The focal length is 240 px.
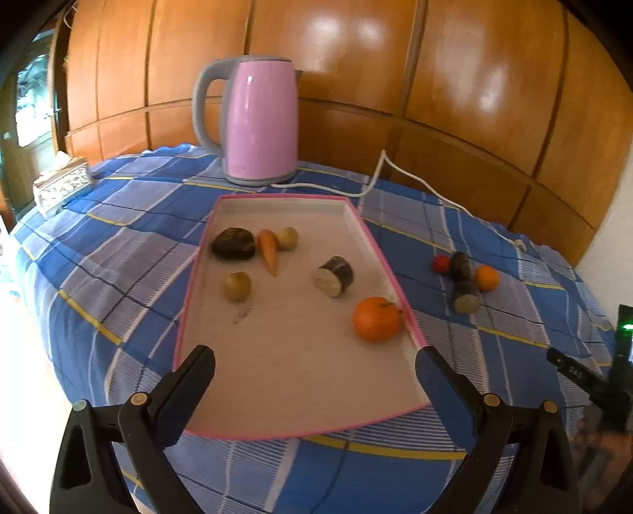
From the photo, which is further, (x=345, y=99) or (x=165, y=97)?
(x=165, y=97)

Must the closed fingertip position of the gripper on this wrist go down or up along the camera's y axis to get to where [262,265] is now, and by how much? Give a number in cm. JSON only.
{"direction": "up", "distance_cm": 4.5}

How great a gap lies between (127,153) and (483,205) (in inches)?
46.91

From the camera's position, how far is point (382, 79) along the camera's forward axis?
1.254 ft

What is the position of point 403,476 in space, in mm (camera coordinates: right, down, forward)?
(67, 150, 126)

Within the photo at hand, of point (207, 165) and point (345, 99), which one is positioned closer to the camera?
point (345, 99)

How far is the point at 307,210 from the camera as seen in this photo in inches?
13.70

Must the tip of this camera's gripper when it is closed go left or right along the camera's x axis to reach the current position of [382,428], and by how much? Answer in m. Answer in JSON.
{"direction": "right", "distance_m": 0.052}

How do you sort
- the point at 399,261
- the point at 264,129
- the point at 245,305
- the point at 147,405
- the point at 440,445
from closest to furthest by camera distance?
the point at 147,405, the point at 440,445, the point at 245,305, the point at 399,261, the point at 264,129

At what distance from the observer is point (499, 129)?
1.183 ft

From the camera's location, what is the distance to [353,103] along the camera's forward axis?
439 millimetres

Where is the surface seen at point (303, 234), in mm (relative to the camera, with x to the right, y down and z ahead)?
(-15, -53, 314)

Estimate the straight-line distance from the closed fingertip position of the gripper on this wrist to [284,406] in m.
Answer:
0.07

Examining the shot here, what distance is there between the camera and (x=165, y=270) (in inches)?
9.47

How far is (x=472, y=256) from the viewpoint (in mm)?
363

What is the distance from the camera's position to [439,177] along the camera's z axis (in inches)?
19.40

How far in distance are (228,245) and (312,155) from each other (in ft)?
1.33

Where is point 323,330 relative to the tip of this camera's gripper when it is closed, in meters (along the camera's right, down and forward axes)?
(0.009, 0.014, 0.081)

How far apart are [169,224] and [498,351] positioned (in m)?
0.47

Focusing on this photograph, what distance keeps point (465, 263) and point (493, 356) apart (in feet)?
0.44

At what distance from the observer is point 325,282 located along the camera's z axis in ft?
0.77

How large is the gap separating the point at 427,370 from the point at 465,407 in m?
0.03

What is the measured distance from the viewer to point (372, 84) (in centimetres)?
39.7

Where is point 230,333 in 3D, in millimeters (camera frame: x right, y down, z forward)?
(-72, 50, 197)

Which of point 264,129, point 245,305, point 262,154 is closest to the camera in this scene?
point 245,305

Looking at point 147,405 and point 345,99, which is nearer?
point 147,405

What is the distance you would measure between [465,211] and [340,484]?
55.8 cm
